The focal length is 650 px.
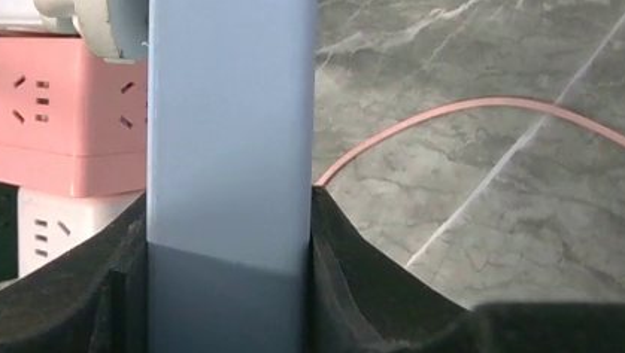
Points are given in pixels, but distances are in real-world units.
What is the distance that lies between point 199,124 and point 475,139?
168 millimetres

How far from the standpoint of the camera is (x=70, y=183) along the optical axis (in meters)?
0.21

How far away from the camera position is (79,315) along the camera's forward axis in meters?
0.07

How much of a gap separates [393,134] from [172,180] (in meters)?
0.17

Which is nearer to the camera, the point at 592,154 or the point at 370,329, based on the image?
the point at 370,329

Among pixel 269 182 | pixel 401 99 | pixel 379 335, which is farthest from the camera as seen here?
pixel 401 99

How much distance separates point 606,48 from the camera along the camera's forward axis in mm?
229

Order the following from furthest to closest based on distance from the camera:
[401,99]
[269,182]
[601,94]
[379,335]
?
[401,99], [601,94], [269,182], [379,335]

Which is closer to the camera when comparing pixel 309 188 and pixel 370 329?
pixel 370 329

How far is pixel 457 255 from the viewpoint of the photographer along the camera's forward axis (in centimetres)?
25.7

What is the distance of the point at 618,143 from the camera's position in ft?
0.76

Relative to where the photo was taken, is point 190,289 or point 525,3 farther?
point 525,3

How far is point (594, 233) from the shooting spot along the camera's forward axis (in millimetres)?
237

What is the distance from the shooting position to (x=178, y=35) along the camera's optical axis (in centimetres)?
9.9

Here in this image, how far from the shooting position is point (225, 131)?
4.03 inches

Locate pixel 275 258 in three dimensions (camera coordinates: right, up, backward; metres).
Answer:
(-0.006, -0.013, -0.106)

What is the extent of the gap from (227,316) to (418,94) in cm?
16.8

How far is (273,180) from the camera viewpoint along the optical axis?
10.4cm

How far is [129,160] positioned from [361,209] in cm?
9.8

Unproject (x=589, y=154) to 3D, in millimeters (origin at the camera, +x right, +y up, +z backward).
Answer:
(97, 8, -235)

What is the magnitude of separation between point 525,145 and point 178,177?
172 mm

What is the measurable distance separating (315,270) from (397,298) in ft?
0.07

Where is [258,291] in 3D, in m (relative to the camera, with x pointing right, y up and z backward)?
(-0.009, -0.018, -0.107)
